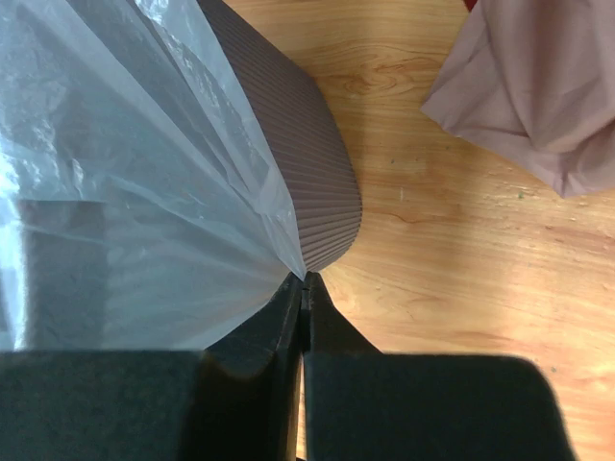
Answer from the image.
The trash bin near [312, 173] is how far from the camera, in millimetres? 252 millimetres, roughly.
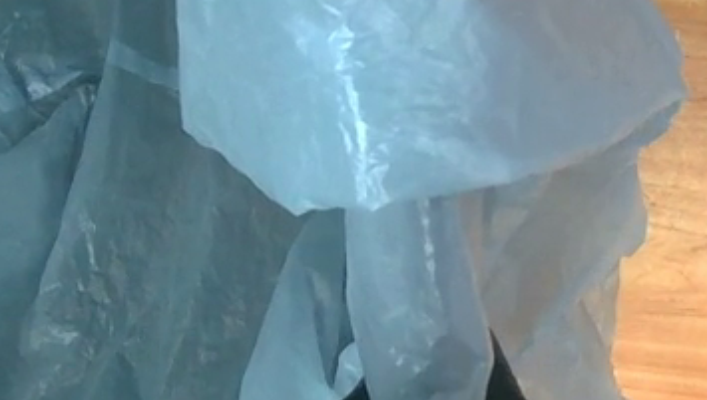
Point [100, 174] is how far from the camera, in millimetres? 318 millimetres, roughly.
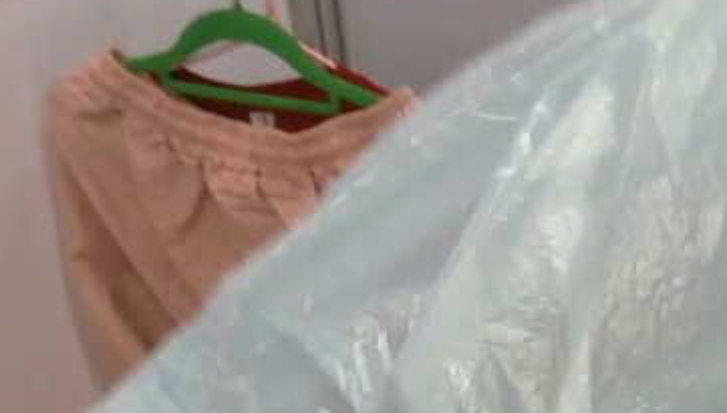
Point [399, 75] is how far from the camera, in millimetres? 1023 millimetres, roughly.
